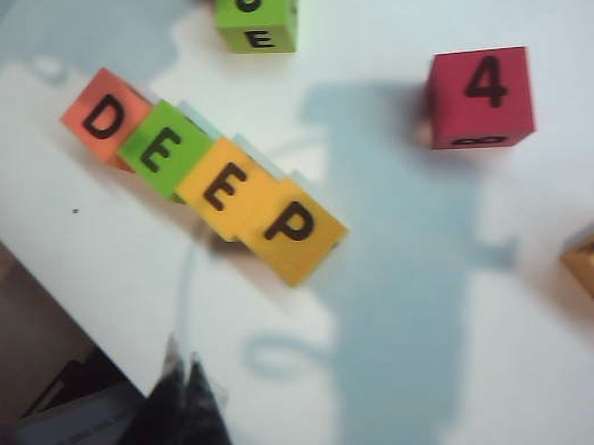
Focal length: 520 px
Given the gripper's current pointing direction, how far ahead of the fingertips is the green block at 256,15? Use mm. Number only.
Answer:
288
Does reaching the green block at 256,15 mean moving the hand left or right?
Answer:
right
